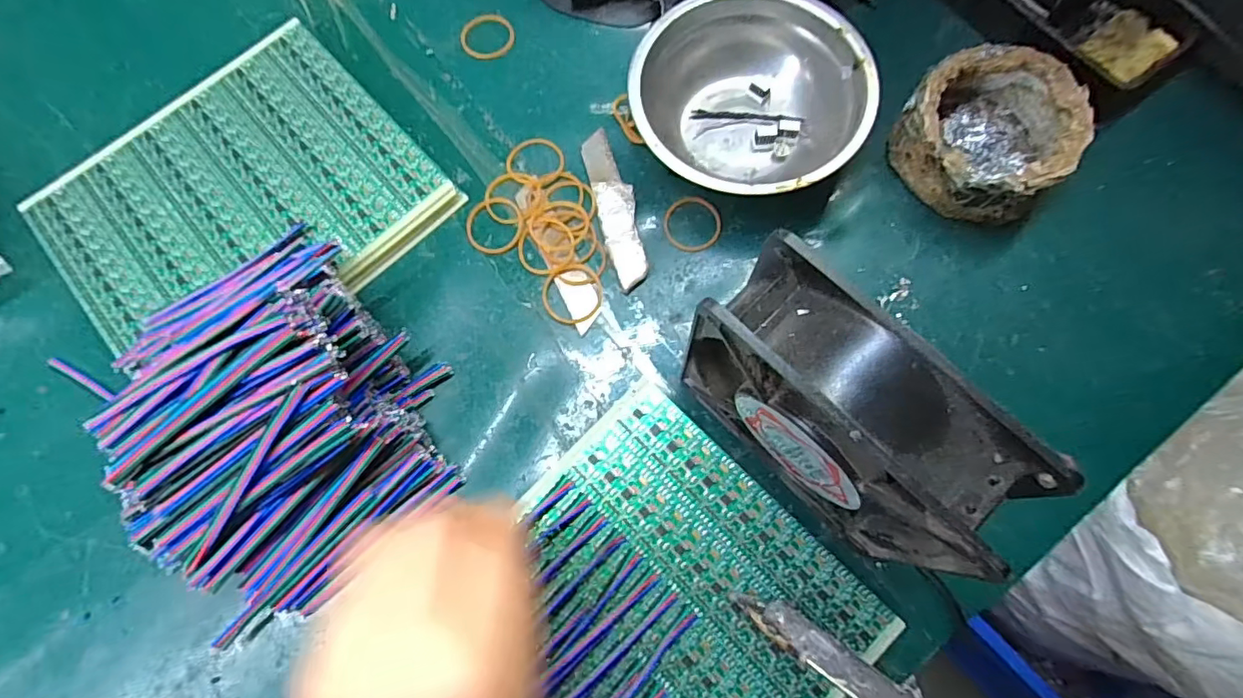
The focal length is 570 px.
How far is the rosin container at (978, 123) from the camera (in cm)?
30.4
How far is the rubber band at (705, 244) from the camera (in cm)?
32.1
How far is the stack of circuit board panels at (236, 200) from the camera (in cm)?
33.1
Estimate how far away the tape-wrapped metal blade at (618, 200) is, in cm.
32.3
